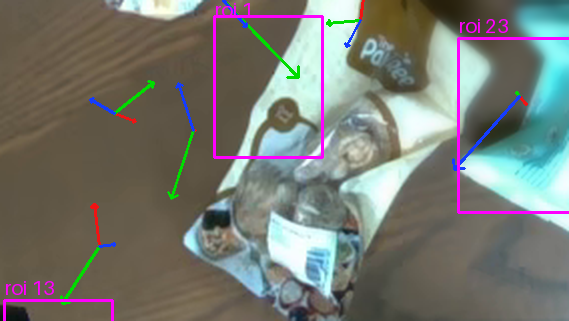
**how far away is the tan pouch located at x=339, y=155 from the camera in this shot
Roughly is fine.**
Around 39 cm

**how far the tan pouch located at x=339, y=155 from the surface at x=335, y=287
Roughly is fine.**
Around 8 cm

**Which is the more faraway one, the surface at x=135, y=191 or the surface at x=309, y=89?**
The surface at x=135, y=191

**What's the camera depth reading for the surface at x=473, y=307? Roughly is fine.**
Around 39 cm

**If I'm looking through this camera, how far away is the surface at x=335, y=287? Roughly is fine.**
Around 38 cm

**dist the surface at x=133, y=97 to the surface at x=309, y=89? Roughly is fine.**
Around 16 cm

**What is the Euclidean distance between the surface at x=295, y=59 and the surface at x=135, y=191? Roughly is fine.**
Around 17 cm

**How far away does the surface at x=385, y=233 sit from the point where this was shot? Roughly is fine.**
Around 42 cm

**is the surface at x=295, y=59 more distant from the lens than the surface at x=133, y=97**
No

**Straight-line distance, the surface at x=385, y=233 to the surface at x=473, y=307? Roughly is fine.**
Around 7 cm

